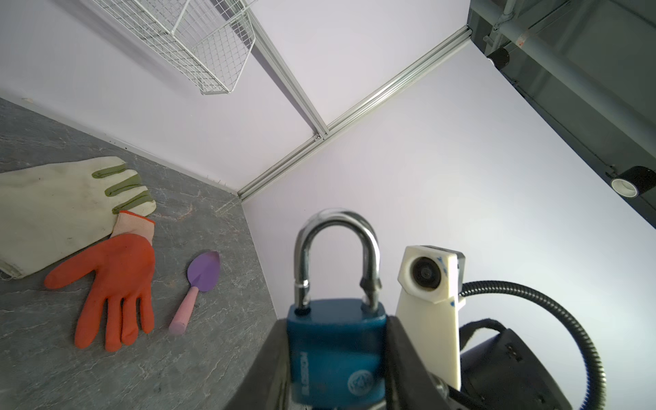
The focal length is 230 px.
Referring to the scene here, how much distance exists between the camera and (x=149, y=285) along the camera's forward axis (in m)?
0.396

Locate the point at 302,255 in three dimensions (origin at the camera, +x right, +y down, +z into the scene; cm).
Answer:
(-1.1, 1.8, 8.3)

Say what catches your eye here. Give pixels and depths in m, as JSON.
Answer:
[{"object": "blue padlock", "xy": [335, 347], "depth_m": 0.078}]

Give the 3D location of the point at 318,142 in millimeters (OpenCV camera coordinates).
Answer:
(-48, -201, 833)

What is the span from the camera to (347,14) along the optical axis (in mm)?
544

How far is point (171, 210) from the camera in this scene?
544mm

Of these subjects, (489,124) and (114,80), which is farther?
(489,124)

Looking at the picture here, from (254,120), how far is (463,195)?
639 millimetres

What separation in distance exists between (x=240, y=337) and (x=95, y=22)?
61.7cm

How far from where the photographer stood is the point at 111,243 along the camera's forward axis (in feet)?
1.259

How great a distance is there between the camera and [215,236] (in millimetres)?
631

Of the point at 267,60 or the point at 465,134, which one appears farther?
the point at 465,134

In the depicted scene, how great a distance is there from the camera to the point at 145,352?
36.1cm

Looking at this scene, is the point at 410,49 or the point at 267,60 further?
the point at 410,49

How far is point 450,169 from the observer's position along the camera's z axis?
2.267ft

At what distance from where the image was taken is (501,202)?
62.8 cm

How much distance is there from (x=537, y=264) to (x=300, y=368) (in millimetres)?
722

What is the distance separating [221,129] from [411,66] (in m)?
0.639
